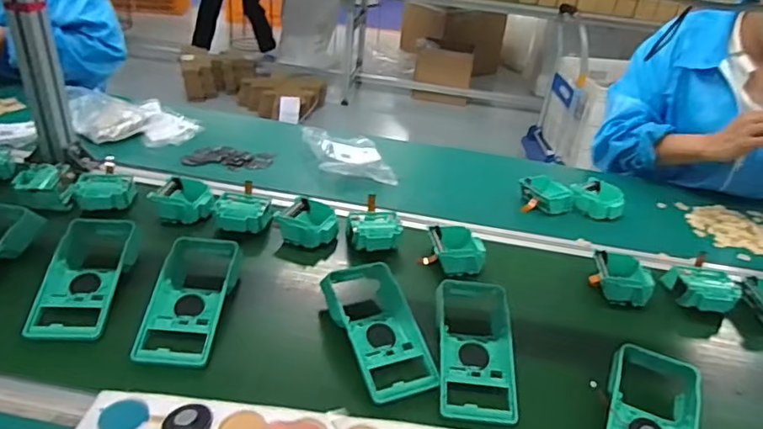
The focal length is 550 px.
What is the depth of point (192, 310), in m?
0.640
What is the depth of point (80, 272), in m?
0.656
